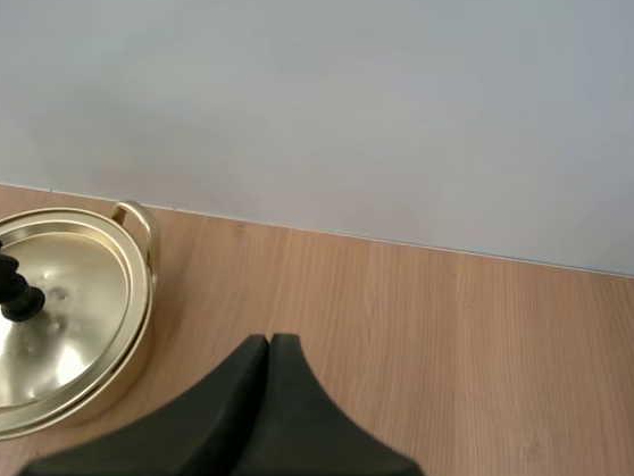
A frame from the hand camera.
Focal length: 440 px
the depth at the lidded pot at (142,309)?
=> 315 mm
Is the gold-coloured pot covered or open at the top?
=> Covered with a lid
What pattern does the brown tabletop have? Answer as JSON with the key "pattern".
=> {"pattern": "wood grain"}
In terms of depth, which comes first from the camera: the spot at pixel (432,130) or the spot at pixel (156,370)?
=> the spot at pixel (432,130)
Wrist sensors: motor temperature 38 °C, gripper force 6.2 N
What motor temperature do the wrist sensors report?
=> The motor temperature is 38 °C.
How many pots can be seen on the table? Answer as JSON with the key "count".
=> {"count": 1}
